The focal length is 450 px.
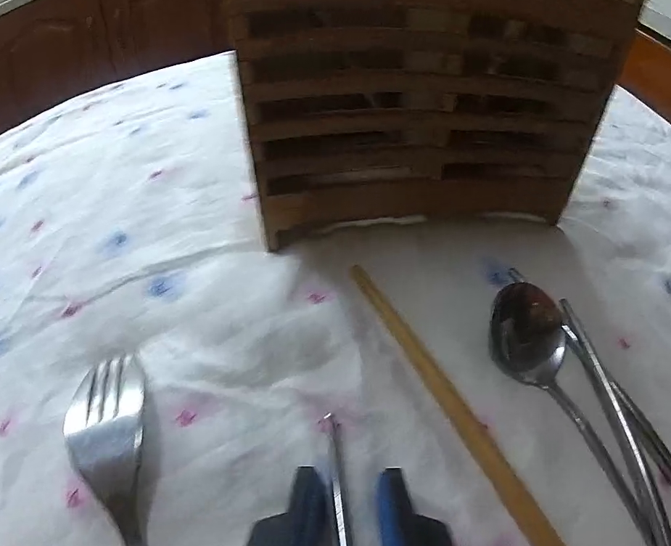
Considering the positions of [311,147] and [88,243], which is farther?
[88,243]

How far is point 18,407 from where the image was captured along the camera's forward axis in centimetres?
14.7

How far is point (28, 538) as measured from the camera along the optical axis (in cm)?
11.1

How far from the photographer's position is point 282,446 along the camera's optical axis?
0.134m

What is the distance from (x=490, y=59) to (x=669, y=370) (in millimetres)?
141

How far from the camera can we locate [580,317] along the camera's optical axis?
16.7cm

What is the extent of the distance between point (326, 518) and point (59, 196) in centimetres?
25.5

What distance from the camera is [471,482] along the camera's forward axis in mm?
123

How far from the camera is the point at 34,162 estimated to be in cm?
29.7

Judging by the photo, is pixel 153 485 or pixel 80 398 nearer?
pixel 153 485

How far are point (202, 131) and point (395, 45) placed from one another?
0.178m

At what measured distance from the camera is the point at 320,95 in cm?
15.6

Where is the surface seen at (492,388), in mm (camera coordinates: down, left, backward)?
(38, -54, -146)

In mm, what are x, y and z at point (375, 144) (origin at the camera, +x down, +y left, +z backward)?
(-51, -15, -175)

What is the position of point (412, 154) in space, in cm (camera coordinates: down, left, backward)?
(-4.9, -3.1, -18.0)

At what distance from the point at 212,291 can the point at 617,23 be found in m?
0.196

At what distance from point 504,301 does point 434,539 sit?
102 mm

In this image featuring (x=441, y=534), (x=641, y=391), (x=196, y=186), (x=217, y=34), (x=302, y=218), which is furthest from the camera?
(x=217, y=34)

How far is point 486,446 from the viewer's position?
0.421 feet

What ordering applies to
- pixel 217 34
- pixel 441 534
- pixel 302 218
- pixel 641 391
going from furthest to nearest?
1. pixel 217 34
2. pixel 302 218
3. pixel 641 391
4. pixel 441 534

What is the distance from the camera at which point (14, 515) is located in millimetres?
116

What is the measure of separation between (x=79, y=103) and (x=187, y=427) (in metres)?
0.360

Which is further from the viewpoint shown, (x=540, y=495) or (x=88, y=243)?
(x=88, y=243)
